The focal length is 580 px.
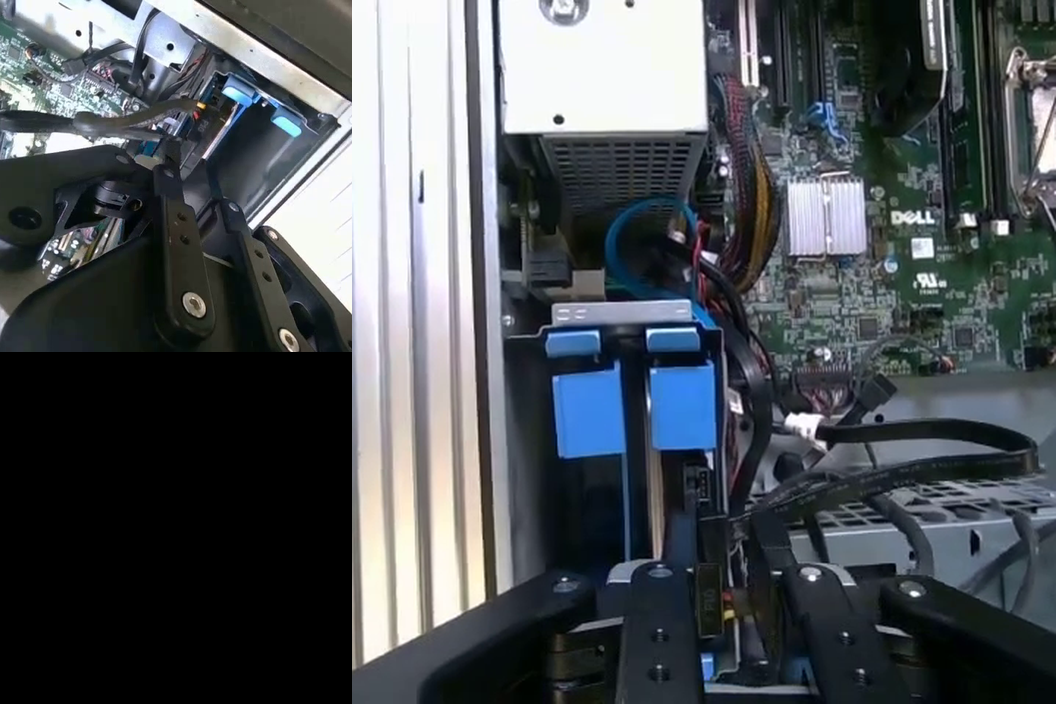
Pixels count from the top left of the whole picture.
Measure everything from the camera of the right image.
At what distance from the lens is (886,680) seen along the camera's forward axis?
0.256ft

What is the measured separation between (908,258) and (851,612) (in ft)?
0.904

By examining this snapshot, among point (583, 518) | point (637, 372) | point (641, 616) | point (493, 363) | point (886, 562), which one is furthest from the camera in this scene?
point (583, 518)

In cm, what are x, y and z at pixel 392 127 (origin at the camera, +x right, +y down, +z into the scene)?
(-17.9, -12.9, 32.2)

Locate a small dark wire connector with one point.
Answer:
(715, 605)

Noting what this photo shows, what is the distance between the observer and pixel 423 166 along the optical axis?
0.324 metres

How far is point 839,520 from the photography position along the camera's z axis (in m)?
0.266

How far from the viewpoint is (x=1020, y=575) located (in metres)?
0.245

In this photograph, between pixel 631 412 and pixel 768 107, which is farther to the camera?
pixel 768 107

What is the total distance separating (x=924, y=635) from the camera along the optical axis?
0.098 meters

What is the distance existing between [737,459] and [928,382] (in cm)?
16.6

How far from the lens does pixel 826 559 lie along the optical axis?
9.42 inches

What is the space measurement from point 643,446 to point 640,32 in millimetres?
130

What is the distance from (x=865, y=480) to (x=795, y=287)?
0.501ft

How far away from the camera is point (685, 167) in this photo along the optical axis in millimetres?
206

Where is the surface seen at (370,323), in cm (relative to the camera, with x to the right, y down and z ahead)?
(-18.8, -1.6, 31.6)

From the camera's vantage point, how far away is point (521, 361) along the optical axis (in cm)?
18.6

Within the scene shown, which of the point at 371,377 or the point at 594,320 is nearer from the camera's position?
the point at 594,320
